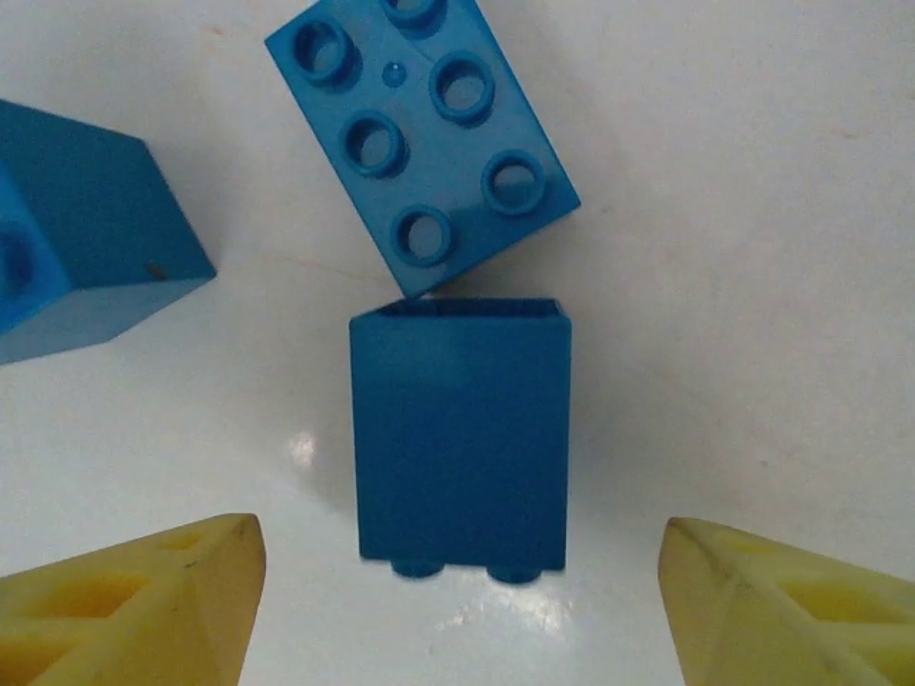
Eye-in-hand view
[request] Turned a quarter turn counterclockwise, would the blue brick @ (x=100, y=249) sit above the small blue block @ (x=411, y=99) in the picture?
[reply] No
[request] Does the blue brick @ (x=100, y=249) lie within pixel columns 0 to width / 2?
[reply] Yes
